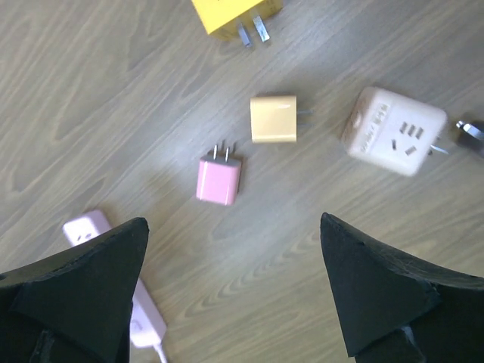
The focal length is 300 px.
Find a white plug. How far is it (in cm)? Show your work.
Pixel: (392, 130)
Endpoints: (381, 166), (405, 97)
Span in the image = √((405 − 381)² + (166 − 97)²) = 73 px
True span ≈ 5.6 cm
Distance = focal length × true span / span in the image = 300 × 5.6 / 73 = 23.0 cm
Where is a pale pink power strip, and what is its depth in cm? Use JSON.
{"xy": [147, 327], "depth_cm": 39.6}
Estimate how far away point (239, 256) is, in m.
0.366
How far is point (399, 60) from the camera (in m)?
0.267
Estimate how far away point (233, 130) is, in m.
0.315
